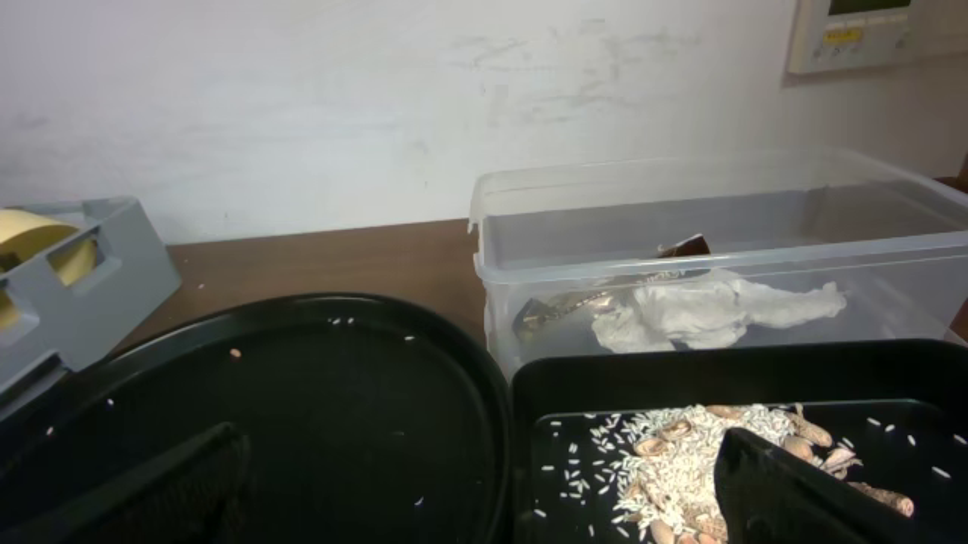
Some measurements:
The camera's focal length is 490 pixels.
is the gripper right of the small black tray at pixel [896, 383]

No.

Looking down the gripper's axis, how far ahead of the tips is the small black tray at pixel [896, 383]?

Approximately 17.5 cm.

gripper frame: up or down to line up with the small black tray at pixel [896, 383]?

Down.

